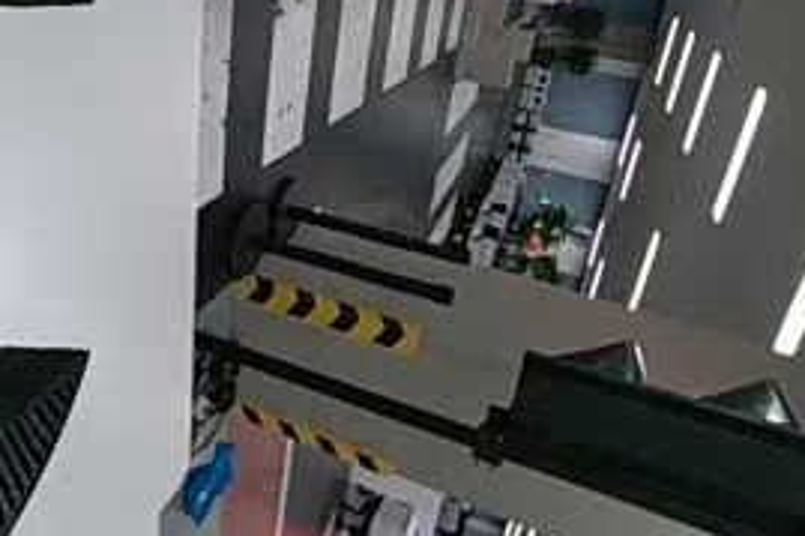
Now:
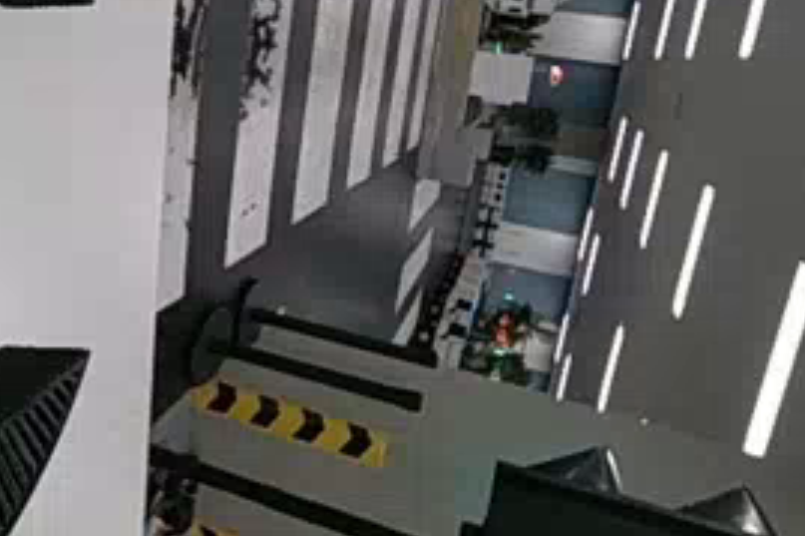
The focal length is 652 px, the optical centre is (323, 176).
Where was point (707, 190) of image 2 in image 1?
[760, 93]
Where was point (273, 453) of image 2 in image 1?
[310, 341]
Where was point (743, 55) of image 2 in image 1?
out of view
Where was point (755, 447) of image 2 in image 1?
[786, 346]
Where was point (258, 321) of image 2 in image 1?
[295, 219]
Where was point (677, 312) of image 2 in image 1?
[717, 217]
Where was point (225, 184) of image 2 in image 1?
[261, 83]
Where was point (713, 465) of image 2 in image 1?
[739, 360]
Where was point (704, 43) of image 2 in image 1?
out of view
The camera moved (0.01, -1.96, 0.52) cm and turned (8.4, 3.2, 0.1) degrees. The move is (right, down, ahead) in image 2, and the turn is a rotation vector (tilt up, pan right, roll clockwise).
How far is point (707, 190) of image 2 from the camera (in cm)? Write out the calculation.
In image 1: (760, 93)
Lens distortion: small
With the camera's turn undone = (760, 93) rotated by (-8.4, -3.2, -0.1) degrees = (706, 190)
Shift in x = 706 - 707 = -1 px, too small to triangulate
Depth by eye ≈ 584.4 cm
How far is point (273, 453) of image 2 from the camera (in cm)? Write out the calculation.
In image 1: (310, 341)
Lens distortion: small
With the camera's turn undone = (310, 341) rotated by (-8.4, -3.2, -0.1) degrees = (272, 448)
Shift in y = 448 - 453 = -5 px, too small to triangulate
Depth by eye ≈ 262.0 cm
